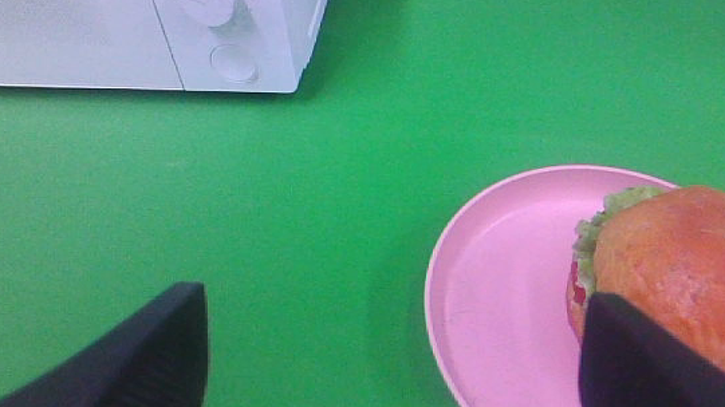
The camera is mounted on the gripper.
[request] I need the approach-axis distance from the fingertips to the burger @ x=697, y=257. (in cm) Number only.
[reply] 17.0
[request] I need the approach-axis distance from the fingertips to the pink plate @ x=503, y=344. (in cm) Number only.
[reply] 21.9
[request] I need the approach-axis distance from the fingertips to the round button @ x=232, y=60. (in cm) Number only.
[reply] 41.3
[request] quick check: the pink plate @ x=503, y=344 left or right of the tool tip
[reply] right
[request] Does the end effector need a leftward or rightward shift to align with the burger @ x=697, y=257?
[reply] right
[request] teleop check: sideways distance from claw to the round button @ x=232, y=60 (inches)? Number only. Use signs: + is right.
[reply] -4.8
